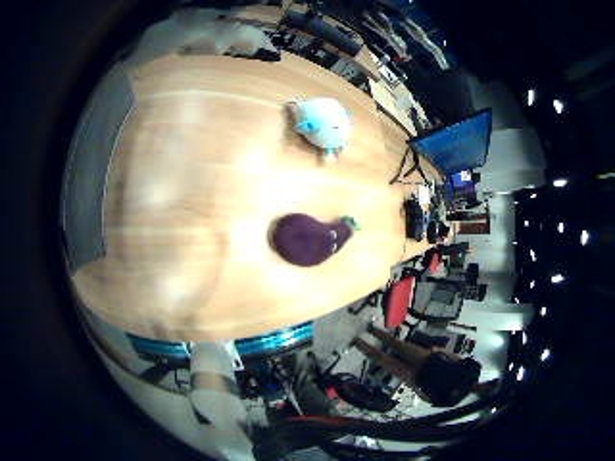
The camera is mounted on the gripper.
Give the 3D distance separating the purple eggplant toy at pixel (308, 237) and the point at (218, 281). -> 7 inches
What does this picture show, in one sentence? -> A fisheye view shows a light wooden table with a dark purple eggplant-like object and a light blue object on it, with screens, chairs and clutter around it.
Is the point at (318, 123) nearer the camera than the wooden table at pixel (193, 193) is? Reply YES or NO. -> NO
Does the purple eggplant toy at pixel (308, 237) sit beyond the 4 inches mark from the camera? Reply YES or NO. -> YES
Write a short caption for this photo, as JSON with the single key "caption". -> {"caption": "A fisheye view of plush-looking objects on a table in a cluttered room"}
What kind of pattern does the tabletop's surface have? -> It has a pale wood-grain pattern with faint streaks.
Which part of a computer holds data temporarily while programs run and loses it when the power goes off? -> RAM
